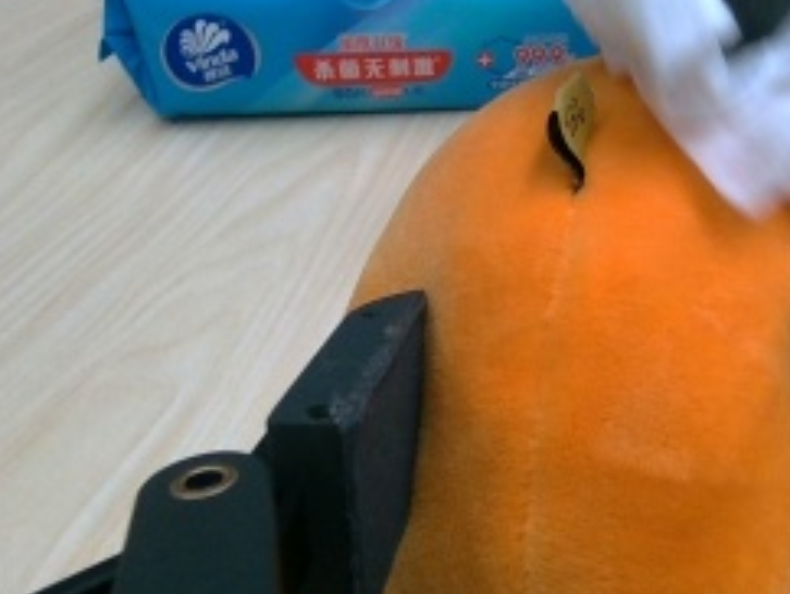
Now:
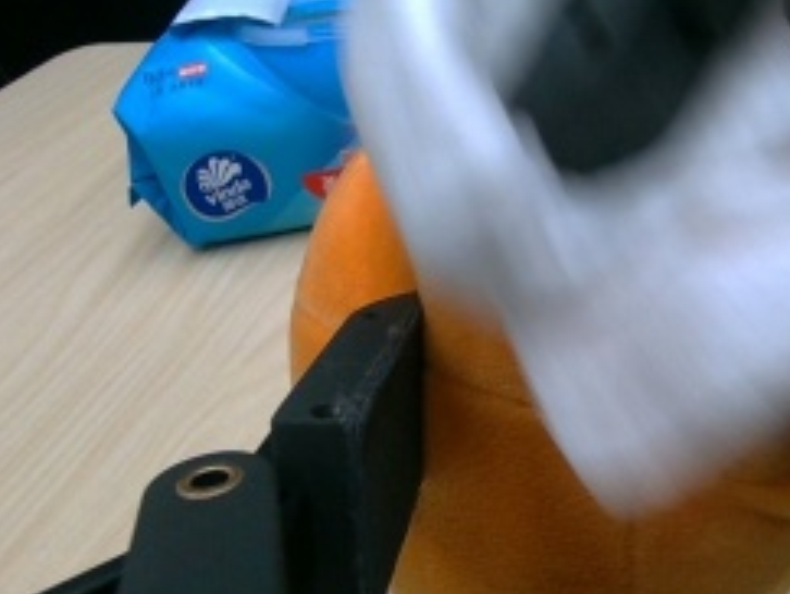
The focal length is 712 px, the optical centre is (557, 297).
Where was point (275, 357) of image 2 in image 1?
[253, 234]
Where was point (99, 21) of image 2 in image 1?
out of view
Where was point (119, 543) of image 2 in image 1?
[78, 398]
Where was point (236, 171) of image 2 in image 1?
[224, 39]
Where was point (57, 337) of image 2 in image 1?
[2, 189]
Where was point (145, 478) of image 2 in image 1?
[107, 337]
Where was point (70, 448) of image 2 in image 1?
[20, 301]
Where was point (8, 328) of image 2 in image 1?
out of view
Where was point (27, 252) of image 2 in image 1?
out of view
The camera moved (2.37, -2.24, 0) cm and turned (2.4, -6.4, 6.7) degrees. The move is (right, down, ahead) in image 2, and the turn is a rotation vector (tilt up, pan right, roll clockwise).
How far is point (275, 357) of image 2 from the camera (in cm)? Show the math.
In image 1: (253, 234)
Lens distortion: small
Corrected for the turn = (253, 234) rotated by (-2.4, 6.4, -6.7) degrees = (340, 296)
Shift in x = 340 − 275 = 65 px
Pixels from centre = 340 − 557 = -217 px
Depth = (focal length × move right − pixels from centre × move ahead) ÷ shift = (712 × 2.37 − (-217) × 0) ÷ 65 = (1687.44 − 0) ÷ 65 = 1687.44 ÷ 65 = 26.0 cm
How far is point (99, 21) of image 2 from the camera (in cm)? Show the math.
In image 1: out of view, so can't triangulate
Depth ≈ 114.9 cm
